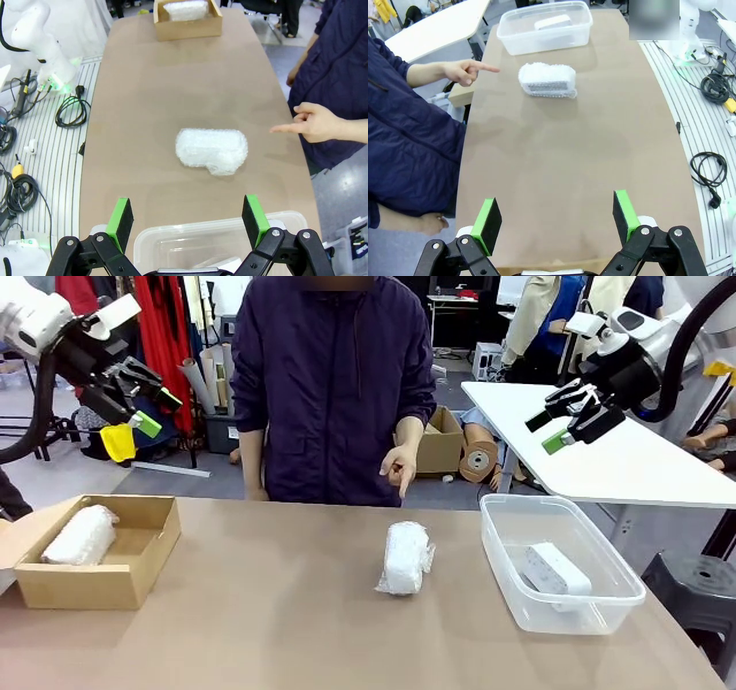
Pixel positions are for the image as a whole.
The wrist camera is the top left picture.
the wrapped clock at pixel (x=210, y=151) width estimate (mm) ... 106
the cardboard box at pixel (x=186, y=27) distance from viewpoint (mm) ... 671
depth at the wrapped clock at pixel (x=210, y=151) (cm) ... 43.7
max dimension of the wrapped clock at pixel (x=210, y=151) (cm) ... 15.6
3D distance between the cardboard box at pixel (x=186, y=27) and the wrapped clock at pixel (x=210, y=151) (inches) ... 19.2
